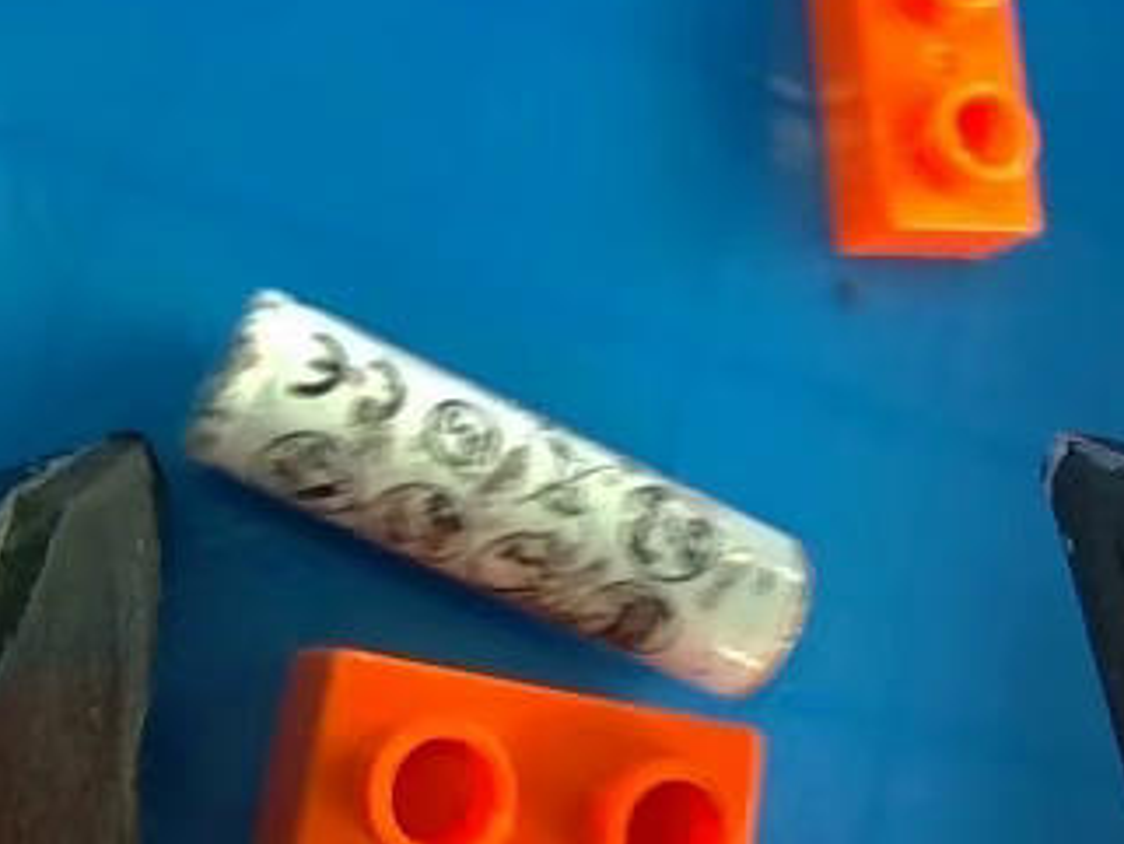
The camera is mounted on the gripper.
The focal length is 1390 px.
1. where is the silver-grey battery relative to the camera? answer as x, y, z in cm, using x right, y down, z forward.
[-0.9, 0.5, 10.1]
